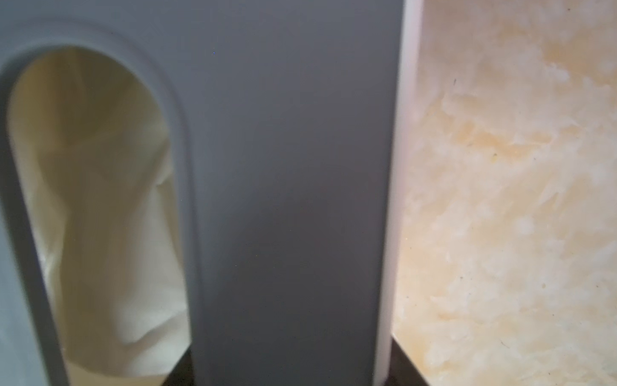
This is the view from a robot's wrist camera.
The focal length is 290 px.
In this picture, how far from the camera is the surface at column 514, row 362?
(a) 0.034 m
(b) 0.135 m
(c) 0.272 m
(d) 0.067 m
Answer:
(c) 0.272 m
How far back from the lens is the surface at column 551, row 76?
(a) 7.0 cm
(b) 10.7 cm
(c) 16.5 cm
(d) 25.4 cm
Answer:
(c) 16.5 cm
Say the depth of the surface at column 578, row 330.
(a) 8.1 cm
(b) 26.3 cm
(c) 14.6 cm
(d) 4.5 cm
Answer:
(b) 26.3 cm
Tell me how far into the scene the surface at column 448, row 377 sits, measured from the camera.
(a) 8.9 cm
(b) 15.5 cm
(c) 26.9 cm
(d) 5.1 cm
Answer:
(c) 26.9 cm
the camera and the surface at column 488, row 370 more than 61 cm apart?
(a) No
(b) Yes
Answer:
(a) No
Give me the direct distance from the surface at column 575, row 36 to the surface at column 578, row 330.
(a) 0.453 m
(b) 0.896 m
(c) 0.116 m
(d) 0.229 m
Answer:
(d) 0.229 m
